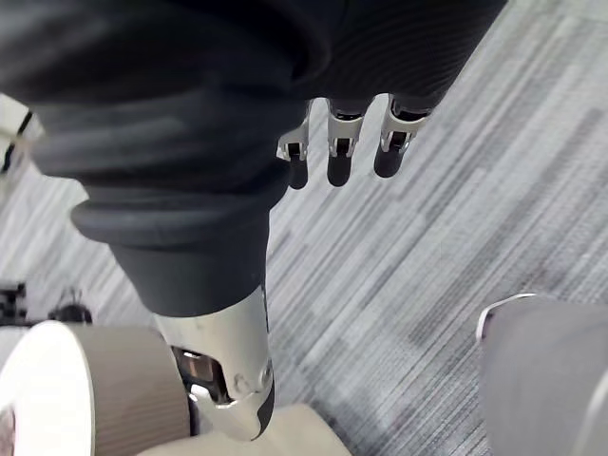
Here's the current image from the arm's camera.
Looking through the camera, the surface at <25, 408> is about 69 centimetres away.
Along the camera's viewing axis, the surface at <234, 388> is 9 centimetres out.
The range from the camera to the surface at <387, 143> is 15 centimetres.
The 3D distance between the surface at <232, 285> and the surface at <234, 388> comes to 4 centimetres.
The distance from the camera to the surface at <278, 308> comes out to 75 centimetres.
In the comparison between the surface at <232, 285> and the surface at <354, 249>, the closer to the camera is the surface at <232, 285>.
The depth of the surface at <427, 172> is 64 centimetres.
